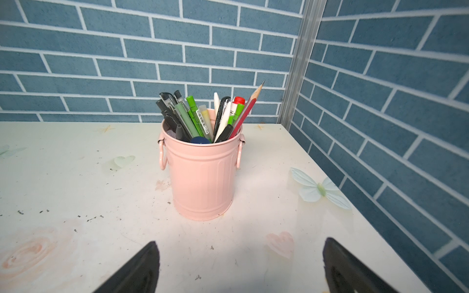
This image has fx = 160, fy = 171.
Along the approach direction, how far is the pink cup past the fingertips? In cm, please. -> 9.0
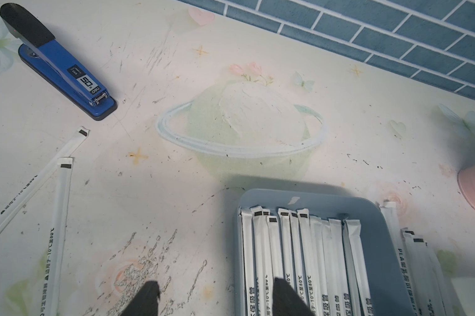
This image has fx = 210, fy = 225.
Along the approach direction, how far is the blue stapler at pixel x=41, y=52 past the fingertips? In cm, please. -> 21.1
